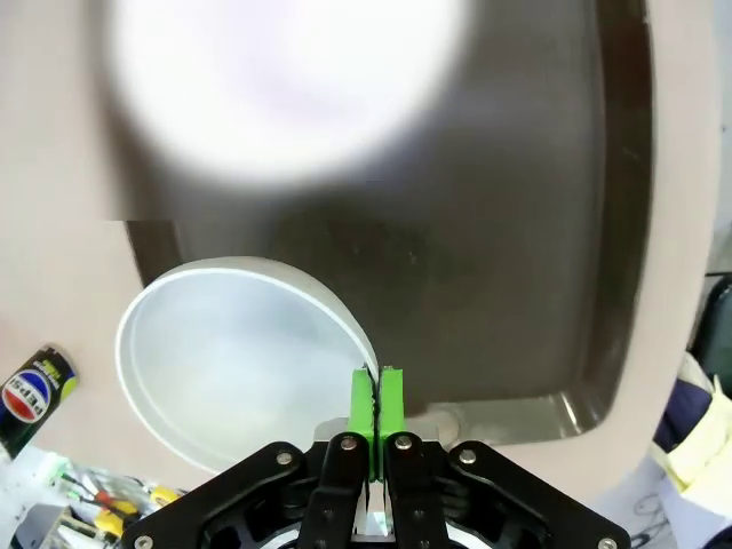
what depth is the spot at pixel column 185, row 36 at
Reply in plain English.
18.4 cm or so.
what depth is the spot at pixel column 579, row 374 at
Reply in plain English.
24.7 cm or so.
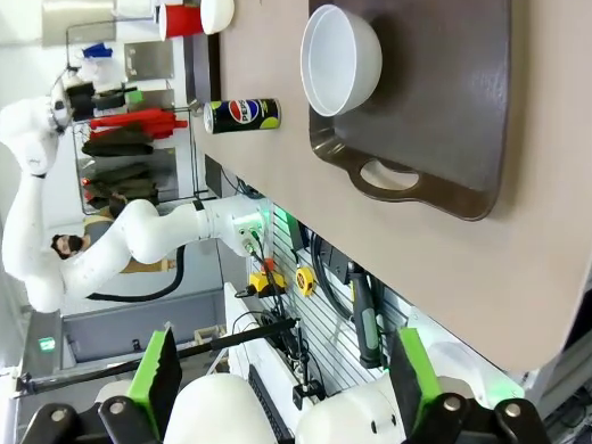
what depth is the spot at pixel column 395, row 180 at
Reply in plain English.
40.4 cm or so.
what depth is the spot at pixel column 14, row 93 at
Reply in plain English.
342.2 cm or so.
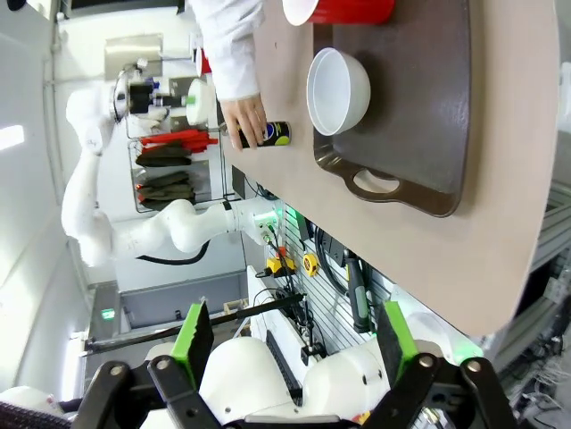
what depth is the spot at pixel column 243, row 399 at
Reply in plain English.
41.7 cm or so.
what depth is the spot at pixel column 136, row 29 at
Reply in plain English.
348.3 cm or so.
